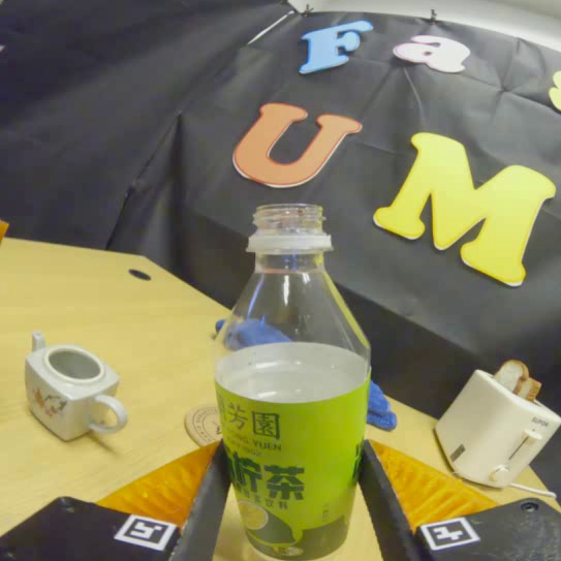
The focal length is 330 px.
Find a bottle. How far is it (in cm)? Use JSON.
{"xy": [294, 350], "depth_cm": 11.0}
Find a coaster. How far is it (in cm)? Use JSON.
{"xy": [203, 417], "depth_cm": 31.9}
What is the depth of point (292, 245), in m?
0.116
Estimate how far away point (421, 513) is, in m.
0.077
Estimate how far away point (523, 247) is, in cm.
57.6
